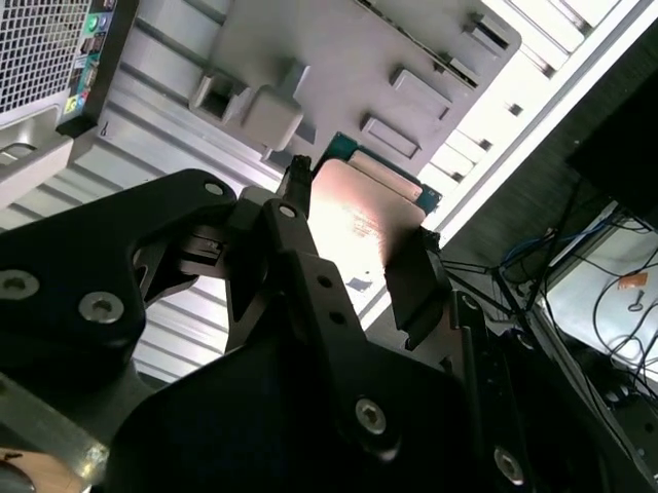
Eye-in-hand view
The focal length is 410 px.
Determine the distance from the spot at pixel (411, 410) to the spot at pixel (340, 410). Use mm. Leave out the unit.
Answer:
19
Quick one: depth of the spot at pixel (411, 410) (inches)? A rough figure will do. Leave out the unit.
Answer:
3
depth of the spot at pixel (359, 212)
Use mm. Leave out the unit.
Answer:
144
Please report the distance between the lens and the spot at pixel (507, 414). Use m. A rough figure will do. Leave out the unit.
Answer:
0.08
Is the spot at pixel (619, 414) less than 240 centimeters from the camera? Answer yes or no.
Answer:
Yes.
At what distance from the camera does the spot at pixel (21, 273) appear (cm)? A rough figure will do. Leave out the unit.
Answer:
6
